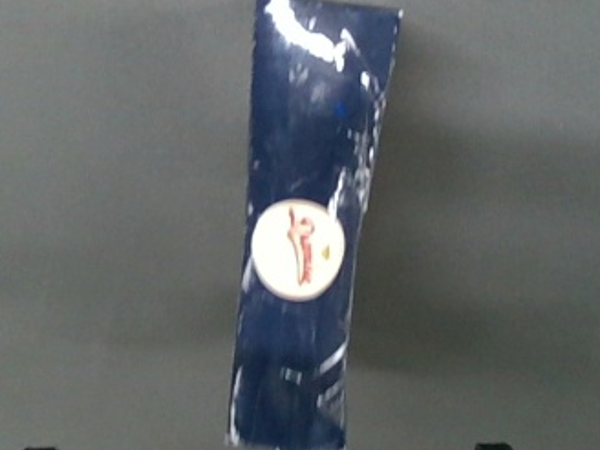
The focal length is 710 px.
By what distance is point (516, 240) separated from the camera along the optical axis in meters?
0.274

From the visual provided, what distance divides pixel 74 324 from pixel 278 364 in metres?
0.121

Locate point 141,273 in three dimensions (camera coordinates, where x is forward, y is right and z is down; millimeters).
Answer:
(284, -63, 19)

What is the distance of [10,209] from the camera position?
281 mm

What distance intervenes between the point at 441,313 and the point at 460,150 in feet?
0.221

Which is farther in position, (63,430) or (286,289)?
(63,430)

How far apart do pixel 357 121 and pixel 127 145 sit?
0.359 ft

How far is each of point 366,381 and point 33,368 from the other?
140 millimetres

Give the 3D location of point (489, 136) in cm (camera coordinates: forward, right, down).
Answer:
(26.0, 7.0, -3.3)

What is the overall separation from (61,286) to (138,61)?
0.321ft

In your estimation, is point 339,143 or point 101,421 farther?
point 101,421

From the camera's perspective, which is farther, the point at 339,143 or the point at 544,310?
the point at 544,310

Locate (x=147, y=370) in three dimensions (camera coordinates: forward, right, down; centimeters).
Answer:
(29.7, -6.4, 6.1)

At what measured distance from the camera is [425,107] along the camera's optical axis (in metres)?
0.257

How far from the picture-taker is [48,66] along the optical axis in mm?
261

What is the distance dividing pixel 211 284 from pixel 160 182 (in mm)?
46

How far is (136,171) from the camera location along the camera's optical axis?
271mm

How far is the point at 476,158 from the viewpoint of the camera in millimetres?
263

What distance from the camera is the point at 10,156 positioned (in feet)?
0.897

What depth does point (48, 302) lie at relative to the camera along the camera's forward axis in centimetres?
29.2

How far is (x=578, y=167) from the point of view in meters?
0.263
